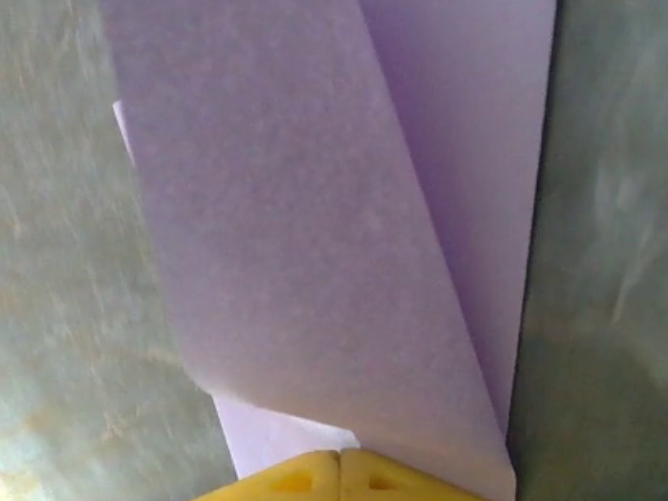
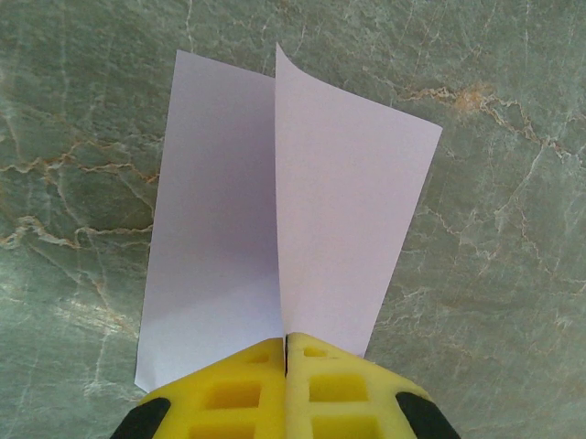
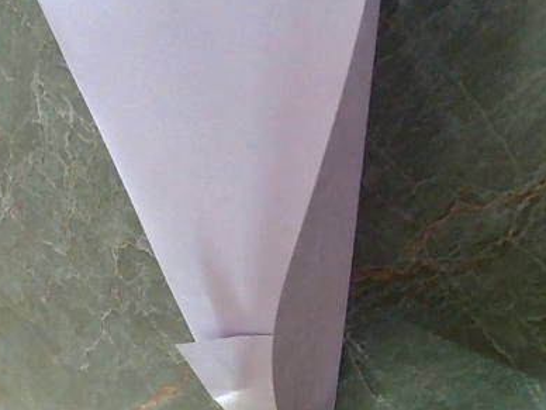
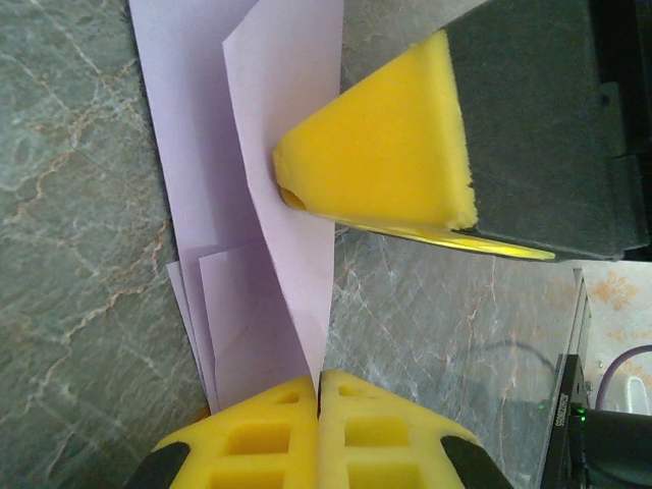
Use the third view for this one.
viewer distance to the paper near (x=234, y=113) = 10.4 cm
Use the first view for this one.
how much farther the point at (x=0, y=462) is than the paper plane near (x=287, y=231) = 33.2 cm
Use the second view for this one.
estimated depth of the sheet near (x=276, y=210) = 11.6 cm
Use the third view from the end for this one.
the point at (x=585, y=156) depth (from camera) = 19.1 cm
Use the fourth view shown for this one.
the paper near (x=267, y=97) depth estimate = 10.3 cm
